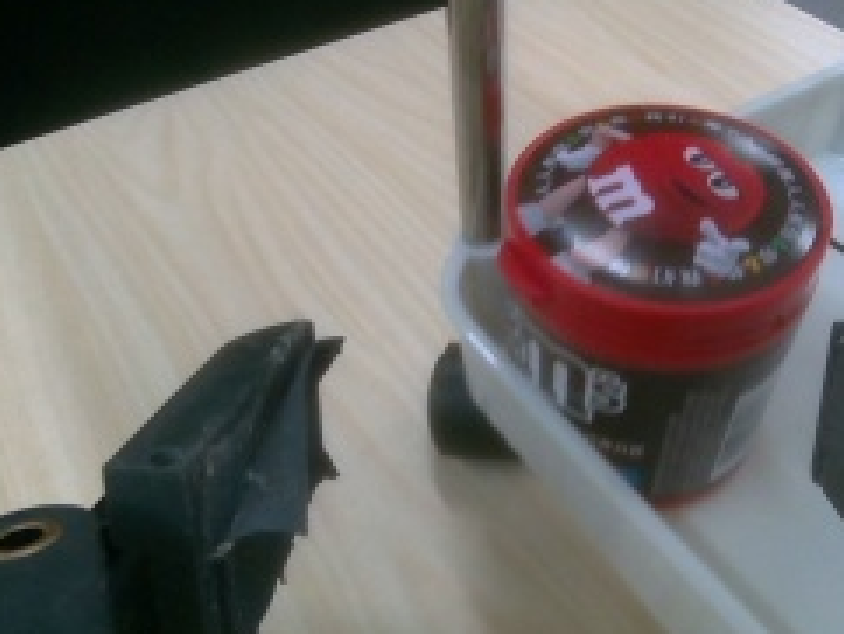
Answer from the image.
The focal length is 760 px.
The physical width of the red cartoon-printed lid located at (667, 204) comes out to 0.060 metres.
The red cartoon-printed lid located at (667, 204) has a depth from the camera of 0.144 metres.
